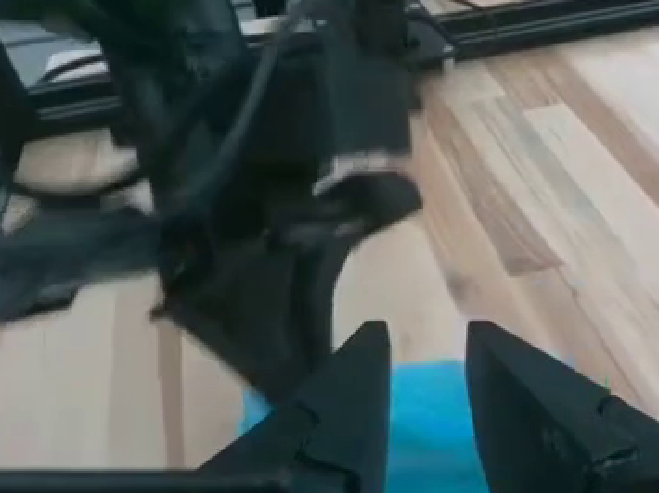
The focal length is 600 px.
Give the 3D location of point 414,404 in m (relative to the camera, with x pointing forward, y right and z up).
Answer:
(0.333, 0.048, -0.088)

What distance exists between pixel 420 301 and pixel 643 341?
0.14m

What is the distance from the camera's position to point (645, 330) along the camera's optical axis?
360mm

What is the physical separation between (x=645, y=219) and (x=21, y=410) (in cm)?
43.5

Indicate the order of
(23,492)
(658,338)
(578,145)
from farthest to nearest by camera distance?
1. (578,145)
2. (658,338)
3. (23,492)

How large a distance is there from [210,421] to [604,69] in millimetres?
489

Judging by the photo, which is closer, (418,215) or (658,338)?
(658,338)

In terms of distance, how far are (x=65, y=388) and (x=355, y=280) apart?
0.19 m

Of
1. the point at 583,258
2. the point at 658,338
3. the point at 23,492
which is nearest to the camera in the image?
the point at 23,492

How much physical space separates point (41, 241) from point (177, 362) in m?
0.23

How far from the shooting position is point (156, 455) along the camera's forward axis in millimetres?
341

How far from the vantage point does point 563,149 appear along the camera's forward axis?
0.49 meters

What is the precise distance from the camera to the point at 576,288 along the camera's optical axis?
390 millimetres

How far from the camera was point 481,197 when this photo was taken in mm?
464

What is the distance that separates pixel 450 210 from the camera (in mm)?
456

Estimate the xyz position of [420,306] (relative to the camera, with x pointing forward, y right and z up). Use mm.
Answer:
(394, 60, -39)

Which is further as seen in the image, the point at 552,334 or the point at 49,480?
the point at 552,334

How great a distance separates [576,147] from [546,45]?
0.593ft

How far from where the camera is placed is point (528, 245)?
1.384 ft

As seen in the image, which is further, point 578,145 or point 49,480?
point 578,145

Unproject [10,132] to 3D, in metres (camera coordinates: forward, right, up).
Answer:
(0.554, -0.284, 0.102)

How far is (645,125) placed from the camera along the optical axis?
50.5 cm

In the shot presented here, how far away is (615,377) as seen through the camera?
1.119 feet
